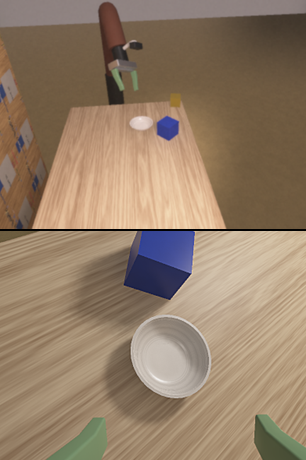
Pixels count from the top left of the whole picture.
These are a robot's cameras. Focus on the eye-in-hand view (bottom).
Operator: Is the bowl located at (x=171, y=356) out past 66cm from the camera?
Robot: nope
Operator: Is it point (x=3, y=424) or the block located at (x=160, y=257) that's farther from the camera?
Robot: I'd go with the block located at (x=160, y=257).
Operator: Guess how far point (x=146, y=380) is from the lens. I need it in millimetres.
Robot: It's about 276mm away.
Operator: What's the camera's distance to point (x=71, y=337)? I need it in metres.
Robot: Somewhere near 0.279m.
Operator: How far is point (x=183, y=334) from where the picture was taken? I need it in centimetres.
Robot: Around 31.1cm.
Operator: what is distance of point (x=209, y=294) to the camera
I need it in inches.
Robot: Close to 14.2in.
